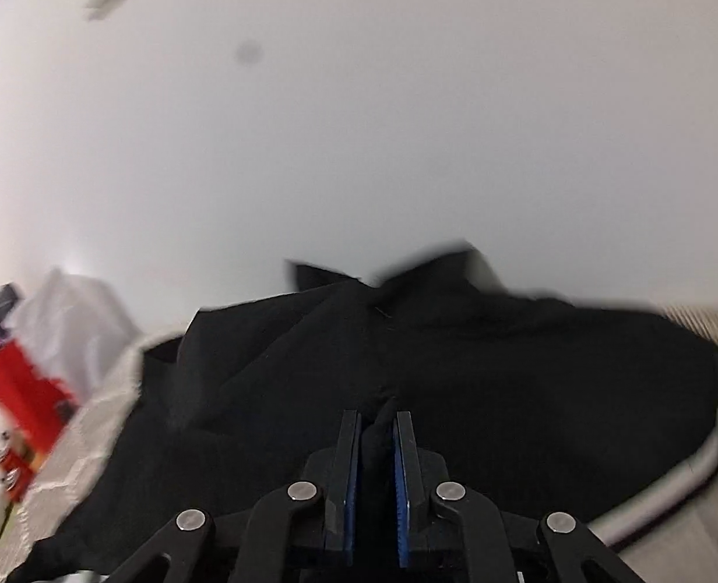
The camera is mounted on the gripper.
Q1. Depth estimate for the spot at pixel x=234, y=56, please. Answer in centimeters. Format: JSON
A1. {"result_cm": 28.7}

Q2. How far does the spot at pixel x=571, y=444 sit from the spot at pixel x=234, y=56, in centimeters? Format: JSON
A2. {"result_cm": 43.9}

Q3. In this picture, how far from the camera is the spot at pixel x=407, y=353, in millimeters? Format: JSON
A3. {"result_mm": 314}

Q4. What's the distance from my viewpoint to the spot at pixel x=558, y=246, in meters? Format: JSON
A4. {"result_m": 0.319}

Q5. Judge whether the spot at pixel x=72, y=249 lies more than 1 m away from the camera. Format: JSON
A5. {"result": false}

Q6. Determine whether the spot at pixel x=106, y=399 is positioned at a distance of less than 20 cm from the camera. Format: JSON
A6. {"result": false}

